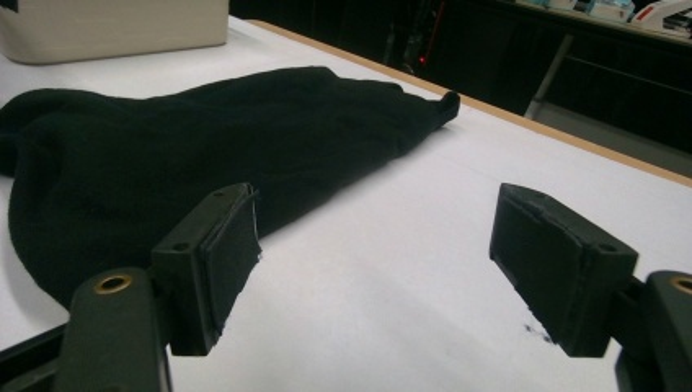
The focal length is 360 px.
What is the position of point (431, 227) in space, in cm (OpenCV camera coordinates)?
(5.8, 2.2, 23.7)

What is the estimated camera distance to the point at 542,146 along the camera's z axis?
373 millimetres

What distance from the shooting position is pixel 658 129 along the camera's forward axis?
1354 mm

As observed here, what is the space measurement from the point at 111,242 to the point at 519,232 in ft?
0.578

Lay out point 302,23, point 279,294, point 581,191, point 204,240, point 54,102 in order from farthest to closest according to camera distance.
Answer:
1. point 302,23
2. point 581,191
3. point 54,102
4. point 279,294
5. point 204,240

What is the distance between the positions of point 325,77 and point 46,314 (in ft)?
0.956

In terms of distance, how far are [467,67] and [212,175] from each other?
172.2cm

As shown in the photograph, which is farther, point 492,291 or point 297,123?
point 297,123

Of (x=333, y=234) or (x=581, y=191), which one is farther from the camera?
(x=581, y=191)

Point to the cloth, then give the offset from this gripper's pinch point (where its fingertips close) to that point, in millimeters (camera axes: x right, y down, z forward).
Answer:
(178,154), offset (-119, -34, 121)

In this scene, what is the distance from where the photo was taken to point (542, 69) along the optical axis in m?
1.439

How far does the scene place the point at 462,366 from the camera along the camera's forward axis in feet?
0.525

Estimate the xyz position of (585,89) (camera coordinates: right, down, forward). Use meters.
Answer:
(0.957, -0.426, 1.406)

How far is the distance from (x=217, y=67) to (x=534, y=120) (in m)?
1.506

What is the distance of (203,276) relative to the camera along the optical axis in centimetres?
7.0

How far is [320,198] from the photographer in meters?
0.238

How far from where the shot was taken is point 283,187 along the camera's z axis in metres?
0.227

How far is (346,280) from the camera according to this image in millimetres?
190
